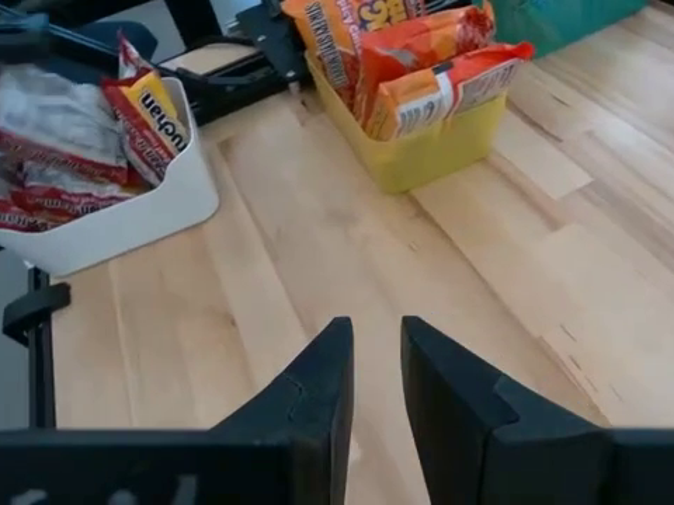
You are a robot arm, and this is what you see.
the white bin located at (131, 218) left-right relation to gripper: Left
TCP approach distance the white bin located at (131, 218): 29.3 cm
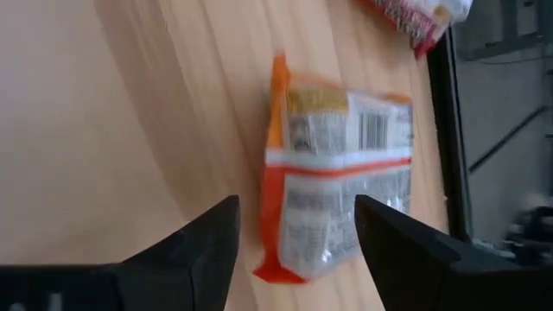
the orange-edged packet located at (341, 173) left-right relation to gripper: Right
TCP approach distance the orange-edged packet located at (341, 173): 3.3 cm
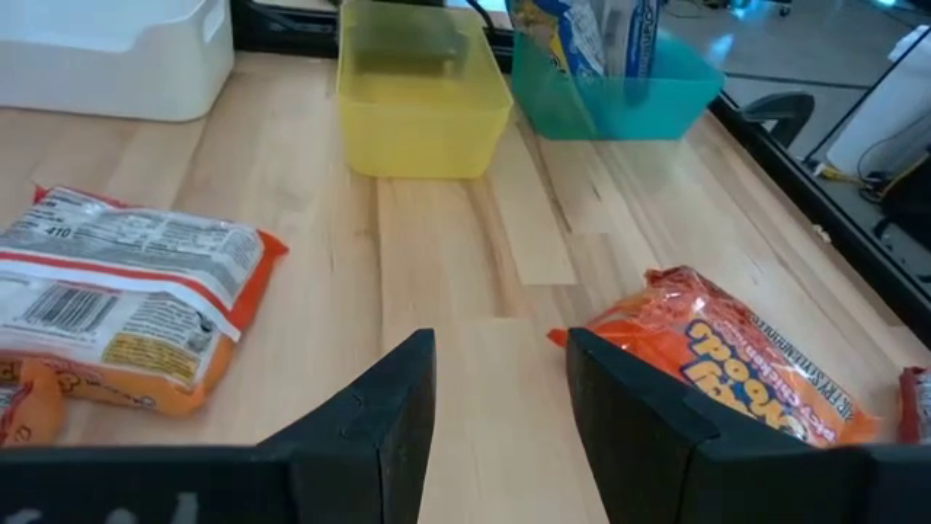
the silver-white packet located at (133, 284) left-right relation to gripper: Left
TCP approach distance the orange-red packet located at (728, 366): 11.6 cm
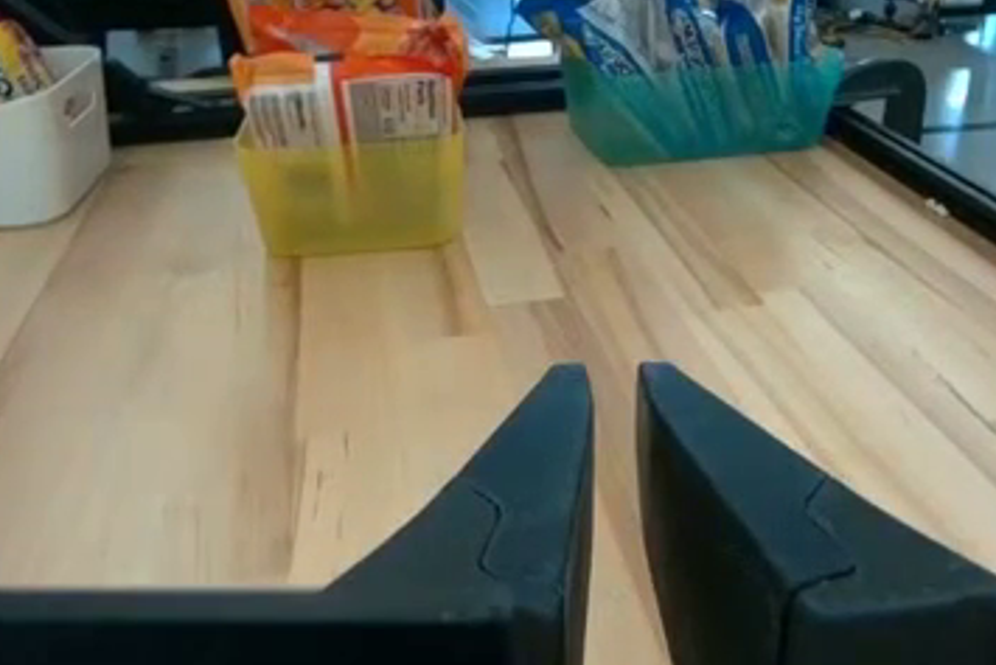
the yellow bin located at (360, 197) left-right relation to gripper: Left
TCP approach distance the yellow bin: 37.8 cm
